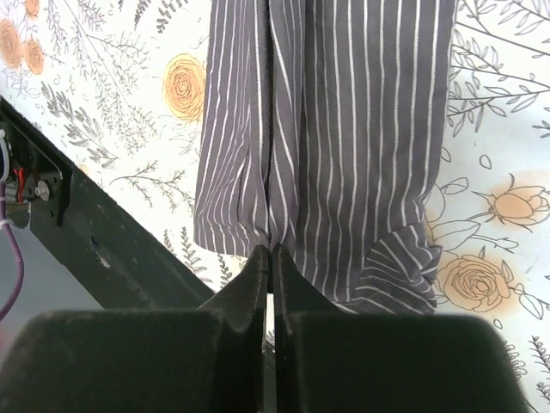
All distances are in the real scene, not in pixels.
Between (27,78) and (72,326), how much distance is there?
13.94 inches

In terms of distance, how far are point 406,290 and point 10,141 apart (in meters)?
0.380

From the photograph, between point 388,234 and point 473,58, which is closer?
point 473,58

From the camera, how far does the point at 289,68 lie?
14.1 cm

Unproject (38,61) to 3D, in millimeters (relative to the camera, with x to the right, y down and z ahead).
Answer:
(-200, -125, 281)

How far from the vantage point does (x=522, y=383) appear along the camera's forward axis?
14.8 cm

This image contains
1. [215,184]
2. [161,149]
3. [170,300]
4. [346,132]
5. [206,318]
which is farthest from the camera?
[170,300]

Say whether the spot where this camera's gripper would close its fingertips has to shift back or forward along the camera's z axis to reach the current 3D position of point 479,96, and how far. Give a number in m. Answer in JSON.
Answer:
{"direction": "back", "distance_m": 0.018}

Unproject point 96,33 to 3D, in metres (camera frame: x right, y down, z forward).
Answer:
(-0.126, -0.125, 0.235)

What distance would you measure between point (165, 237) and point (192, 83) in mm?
112

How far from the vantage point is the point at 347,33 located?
0.481 feet

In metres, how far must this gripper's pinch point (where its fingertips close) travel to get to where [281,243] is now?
0.006

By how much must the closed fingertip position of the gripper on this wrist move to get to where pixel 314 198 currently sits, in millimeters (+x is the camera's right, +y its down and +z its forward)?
(22, -25, 26)

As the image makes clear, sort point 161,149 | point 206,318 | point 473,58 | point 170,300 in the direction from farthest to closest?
point 170,300, point 161,149, point 473,58, point 206,318

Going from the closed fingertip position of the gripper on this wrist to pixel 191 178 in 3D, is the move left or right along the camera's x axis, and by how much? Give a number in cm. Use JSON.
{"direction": "left", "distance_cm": 5.4}

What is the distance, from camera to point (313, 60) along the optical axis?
0.513ft

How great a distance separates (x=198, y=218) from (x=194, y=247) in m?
0.029

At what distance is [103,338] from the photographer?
0.032m

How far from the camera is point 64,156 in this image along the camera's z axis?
302 millimetres

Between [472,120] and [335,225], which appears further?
[335,225]

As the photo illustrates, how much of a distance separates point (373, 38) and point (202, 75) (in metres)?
0.101

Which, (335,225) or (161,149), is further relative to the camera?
(161,149)

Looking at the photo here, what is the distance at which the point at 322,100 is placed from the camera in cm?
16.0

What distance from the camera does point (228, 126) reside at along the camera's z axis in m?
0.184

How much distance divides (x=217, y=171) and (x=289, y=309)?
131 millimetres

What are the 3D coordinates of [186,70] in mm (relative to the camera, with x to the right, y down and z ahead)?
(-53, -84, 202)

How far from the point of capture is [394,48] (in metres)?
0.141
